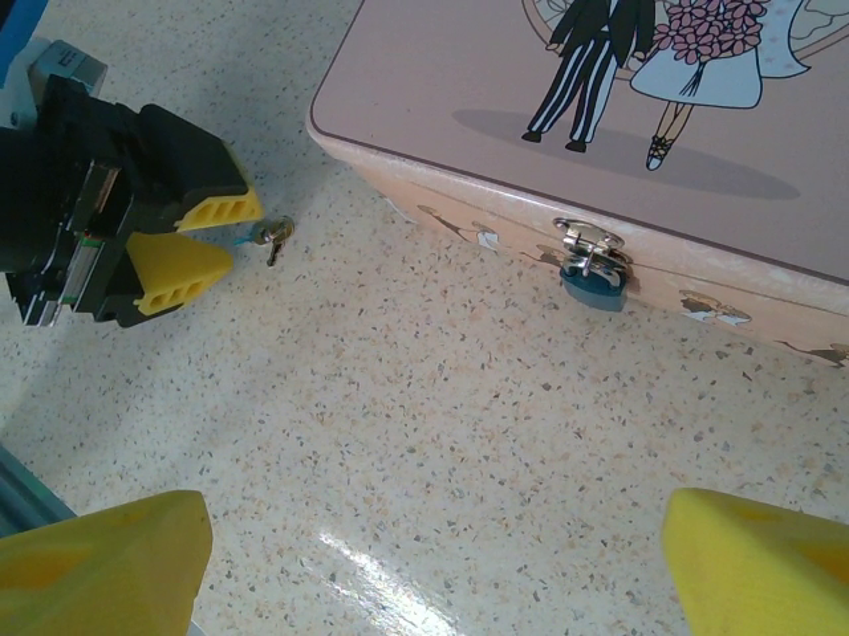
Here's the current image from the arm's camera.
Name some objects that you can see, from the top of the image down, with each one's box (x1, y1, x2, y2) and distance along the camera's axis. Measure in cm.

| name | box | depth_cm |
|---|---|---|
| pink box | [309, 0, 849, 367] | 14.6 |
| blue padlock | [555, 219, 627, 311] | 18.6 |

